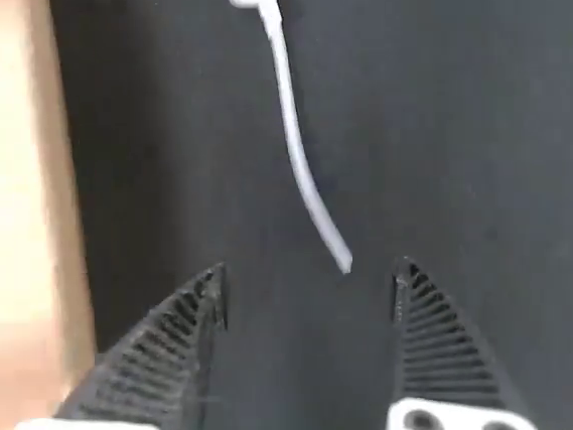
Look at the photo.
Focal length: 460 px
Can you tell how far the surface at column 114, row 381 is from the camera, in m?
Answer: around 0.088 meters
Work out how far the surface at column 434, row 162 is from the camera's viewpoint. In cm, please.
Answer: around 20.3 centimeters
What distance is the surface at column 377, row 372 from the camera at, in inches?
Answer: around 7.7 inches
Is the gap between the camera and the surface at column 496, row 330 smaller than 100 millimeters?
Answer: no
